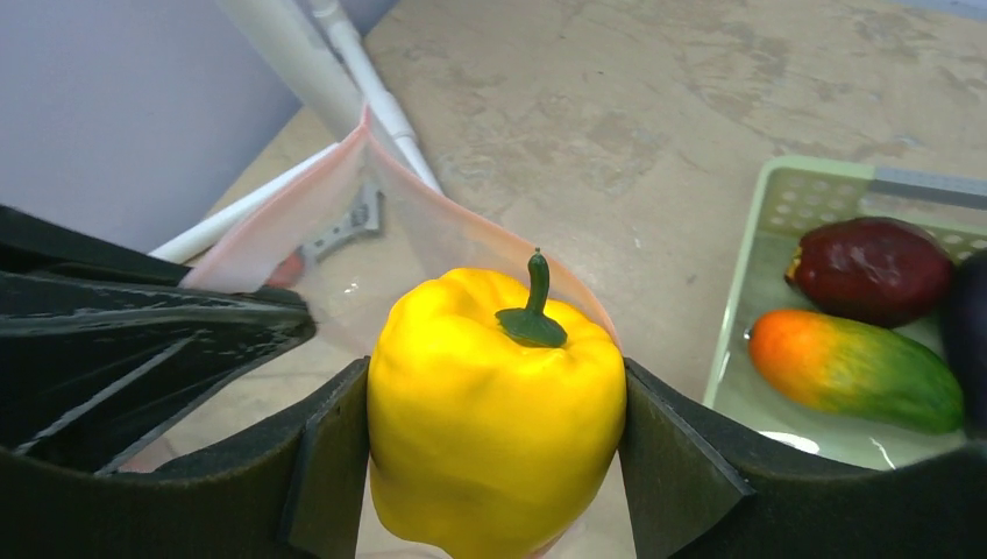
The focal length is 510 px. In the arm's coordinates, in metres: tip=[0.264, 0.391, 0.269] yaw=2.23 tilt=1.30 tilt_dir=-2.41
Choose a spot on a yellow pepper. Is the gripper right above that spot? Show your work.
Yellow pepper: at (498, 384)
Spot straight below the gripper: (496, 376)
Error right in the picture: about 0.008 m
Error up in the picture: about -0.011 m
Picture right, in the arm's axes = (cos(yaw), sin(yaw)) = (cos(2.23), sin(2.23)) = (-0.612, 0.790)
Picture up, in the arm's axes = (-sin(yaw), cos(yaw)) = (-0.790, -0.612)
Move = error right * picture right + error up * picture up = 0.008 * (-0.612, 0.790) + (-0.011) * (-0.790, -0.612) = (0.004, 0.013) m
Target = tip + move = (0.264, 0.391) + (0.004, 0.013) = (0.268, 0.404) m
Distance to move = sqrt(0.004^2 + 0.013^2) = 0.014 m
Lined up (within 0.02 m)? 0.014 < 0.02, so yes
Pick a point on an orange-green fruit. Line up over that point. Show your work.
Orange-green fruit: at (847, 367)
Spot straight below the gripper: (496, 376)
Error right in the picture: about 0.167 m
Error up in the picture: about 0.050 m
Picture right, in the arm's axes = (cos(yaw), sin(yaw)) = (cos(2.23), sin(2.23)) = (-0.612, 0.790)
Picture up, in the arm's axes = (-sin(yaw), cos(yaw)) = (-0.790, -0.612)
Move = error right * picture right + error up * picture up = 0.167 * (-0.612, 0.790) + 0.050 * (-0.790, -0.612) = (-0.142, 0.101) m
Target = tip + move = (0.264, 0.391) + (-0.142, 0.101) = (0.122, 0.492) m
Distance to move = sqrt((-0.142)^2 + 0.101^2) = 0.174 m
Lined up before the move (within 0.02 m)? 0.174 >= 0.02, so no
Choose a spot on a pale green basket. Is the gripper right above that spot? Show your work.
Pale green basket: at (814, 192)
Spot straight below the gripper: (496, 376)
Error right in the picture: about 0.175 m
Error up in the picture: about 0.168 m
Picture right, in the arm's axes = (cos(yaw), sin(yaw)) = (cos(2.23), sin(2.23)) = (-0.612, 0.790)
Picture up, in the arm's axes = (-sin(yaw), cos(yaw)) = (-0.790, -0.612)
Move = error right * picture right + error up * picture up = 0.175 * (-0.612, 0.790) + 0.168 * (-0.790, -0.612) = (-0.240, 0.035) m
Target = tip + move = (0.264, 0.391) + (-0.240, 0.035) = (0.024, 0.426) m
Distance to move = sqrt((-0.240)^2 + 0.035^2) = 0.243 m
Lined up (within 0.02 m)? 0.243 >= 0.02, so no
